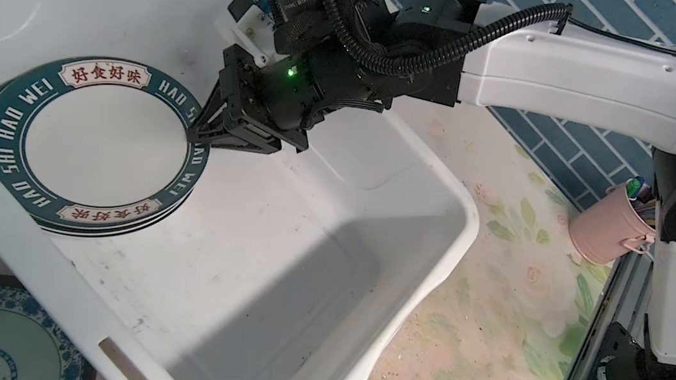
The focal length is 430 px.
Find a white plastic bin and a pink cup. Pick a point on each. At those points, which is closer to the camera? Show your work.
White plastic bin: pixel (232, 312), depth: about 41.3 cm
Pink cup: pixel (610, 232), depth: about 68.2 cm
Compare the depths: 41.3 < 68.2
Closer: white plastic bin
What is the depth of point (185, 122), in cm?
44.7
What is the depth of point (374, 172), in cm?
47.2
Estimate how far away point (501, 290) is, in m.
0.595
